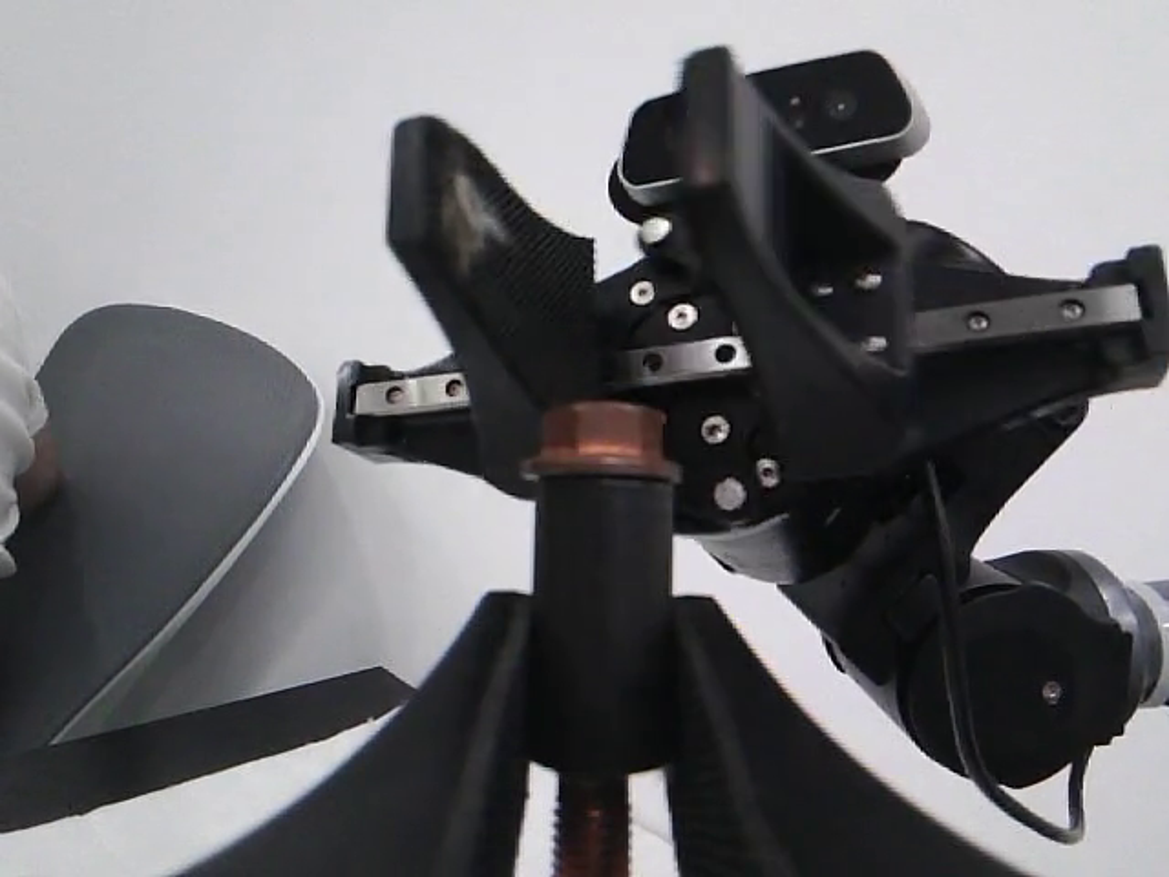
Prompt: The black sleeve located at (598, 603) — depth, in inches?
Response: 4.1 in

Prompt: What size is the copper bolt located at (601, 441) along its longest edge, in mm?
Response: 15 mm

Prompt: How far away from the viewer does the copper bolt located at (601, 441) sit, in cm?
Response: 10.9 cm

